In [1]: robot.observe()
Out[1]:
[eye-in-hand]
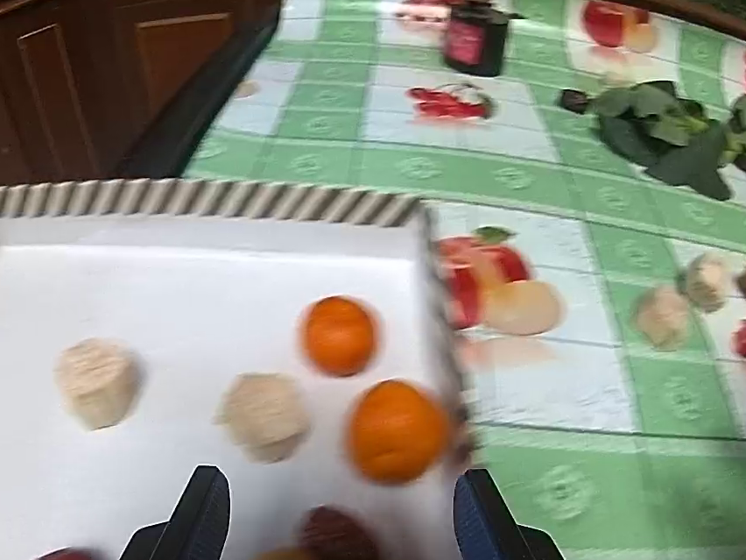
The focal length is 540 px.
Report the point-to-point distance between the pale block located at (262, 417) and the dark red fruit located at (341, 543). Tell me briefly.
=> Estimated: 51 millimeters.
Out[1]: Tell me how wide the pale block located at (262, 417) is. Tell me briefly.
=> Best guess: 32 millimeters.
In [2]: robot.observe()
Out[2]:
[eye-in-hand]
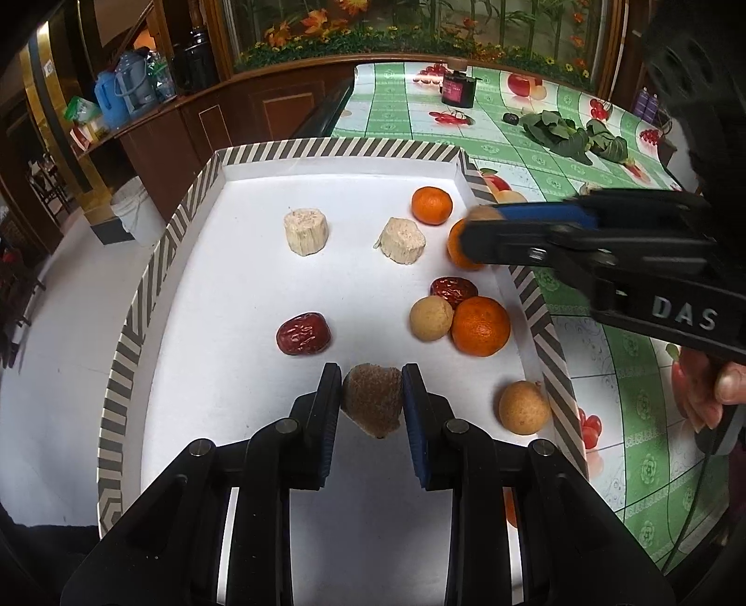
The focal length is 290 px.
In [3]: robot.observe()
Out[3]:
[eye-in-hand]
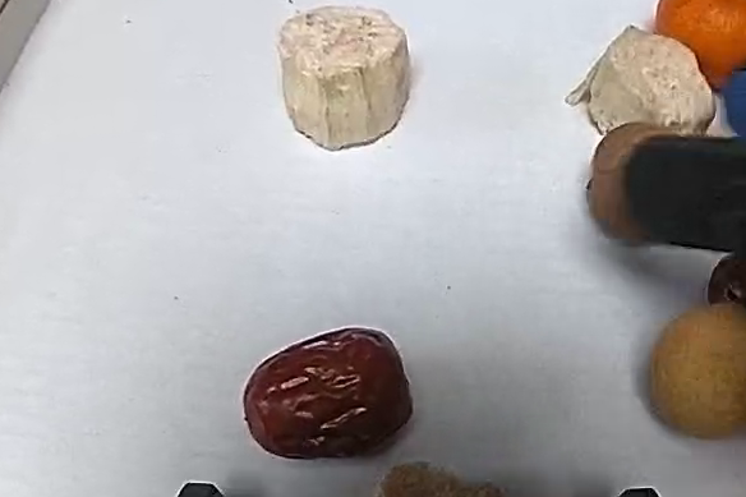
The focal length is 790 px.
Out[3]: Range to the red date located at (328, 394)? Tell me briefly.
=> Somewhere near 126 millimeters.
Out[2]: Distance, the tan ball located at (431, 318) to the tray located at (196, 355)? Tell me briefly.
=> Roughly 135 millimeters in a straight line.
